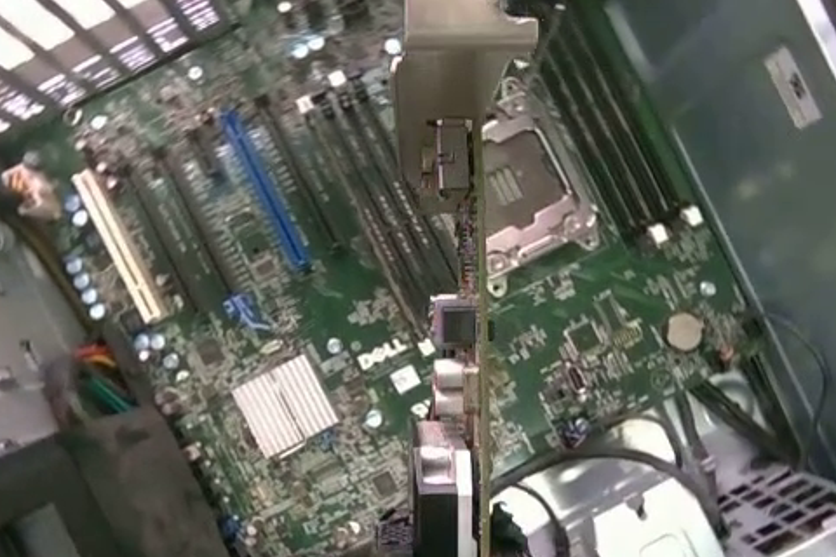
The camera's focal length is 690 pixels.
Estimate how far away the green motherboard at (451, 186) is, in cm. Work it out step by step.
Actual size ≈ 30.7 cm
Edges: (125, 337), (642, 98)
Apparent size = √((642 - 125)² + (337 - 98)²) = 570 px
Depth = focal length × actual size / apparent size = 690 × 30.7 / 570 = 37.2 cm
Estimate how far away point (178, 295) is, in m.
0.369
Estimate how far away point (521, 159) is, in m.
0.368
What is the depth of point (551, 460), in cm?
36.6
